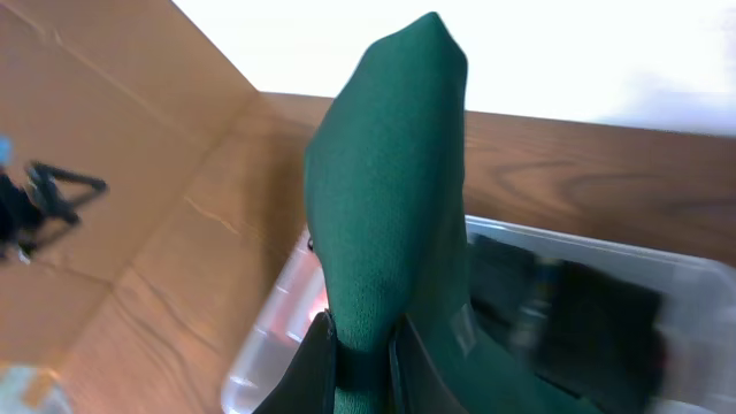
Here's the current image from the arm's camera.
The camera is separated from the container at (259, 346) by 42 cm.
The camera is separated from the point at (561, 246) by 32 cm.
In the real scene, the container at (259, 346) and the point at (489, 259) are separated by 27 cm, point to point.
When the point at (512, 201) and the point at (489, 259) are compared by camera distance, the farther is the point at (512, 201).
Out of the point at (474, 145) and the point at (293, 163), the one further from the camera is the point at (293, 163).
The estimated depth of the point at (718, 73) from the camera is 36 cm.
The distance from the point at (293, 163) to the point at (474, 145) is 37 cm.
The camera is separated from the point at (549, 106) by 51 cm.
